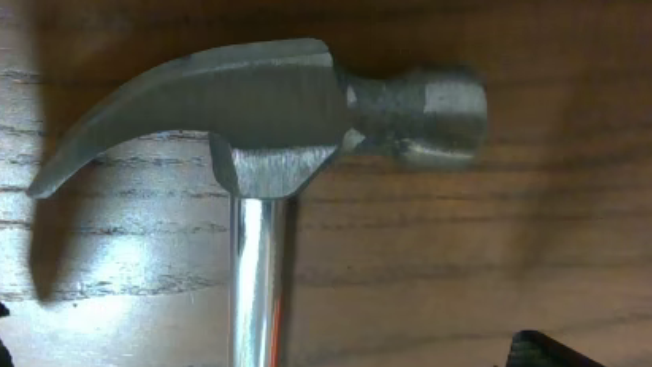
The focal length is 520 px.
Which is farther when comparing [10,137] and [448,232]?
[448,232]

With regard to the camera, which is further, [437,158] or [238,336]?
[238,336]

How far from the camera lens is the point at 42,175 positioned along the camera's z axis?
0.08 metres

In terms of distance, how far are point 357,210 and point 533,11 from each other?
0.04 meters

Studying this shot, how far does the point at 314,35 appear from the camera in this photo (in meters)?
0.08

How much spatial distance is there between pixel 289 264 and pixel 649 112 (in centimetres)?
6.9

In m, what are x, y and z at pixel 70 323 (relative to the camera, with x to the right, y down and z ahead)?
(-0.054, 0.030, 0.103)

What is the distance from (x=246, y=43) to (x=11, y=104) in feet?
0.14

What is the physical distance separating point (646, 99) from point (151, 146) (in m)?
0.09

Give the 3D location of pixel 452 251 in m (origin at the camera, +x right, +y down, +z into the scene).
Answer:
(0.024, 0.013, 0.106)

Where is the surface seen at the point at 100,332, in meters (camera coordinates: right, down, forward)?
(-0.048, 0.032, 0.105)

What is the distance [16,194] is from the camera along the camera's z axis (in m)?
0.09

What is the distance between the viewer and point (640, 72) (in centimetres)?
9.2

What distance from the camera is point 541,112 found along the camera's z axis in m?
0.09

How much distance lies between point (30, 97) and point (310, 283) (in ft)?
0.20

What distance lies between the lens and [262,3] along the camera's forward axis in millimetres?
78

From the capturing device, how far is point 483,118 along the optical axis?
78 mm

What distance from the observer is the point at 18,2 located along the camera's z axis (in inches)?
2.85

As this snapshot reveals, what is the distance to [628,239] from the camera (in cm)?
10.9
